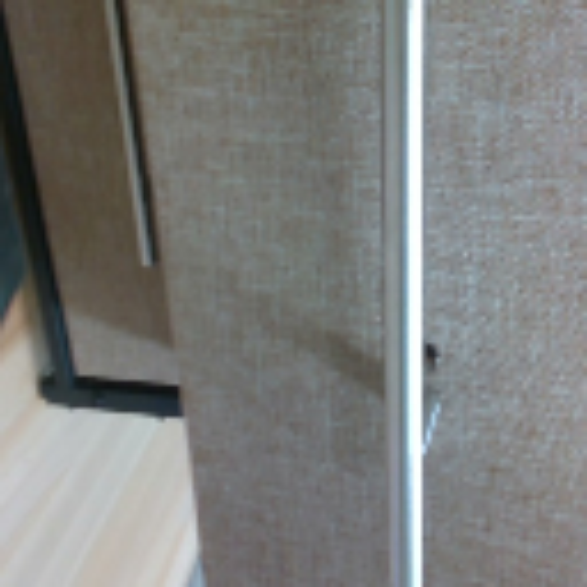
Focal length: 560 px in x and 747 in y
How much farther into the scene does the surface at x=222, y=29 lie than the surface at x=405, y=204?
37 mm
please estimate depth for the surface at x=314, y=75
185 mm
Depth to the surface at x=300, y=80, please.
187 mm
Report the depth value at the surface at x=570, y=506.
203 mm
